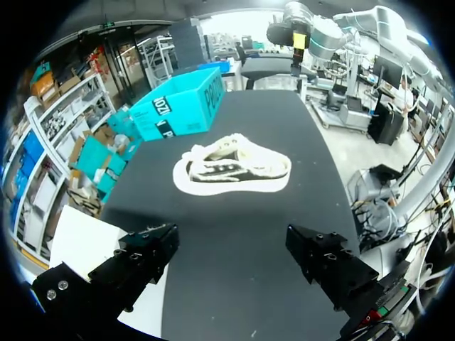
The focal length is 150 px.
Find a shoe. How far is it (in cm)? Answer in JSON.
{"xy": [233, 165], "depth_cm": 25.0}
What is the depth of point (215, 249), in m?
0.252
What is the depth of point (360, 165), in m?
1.139
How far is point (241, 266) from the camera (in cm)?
22.6
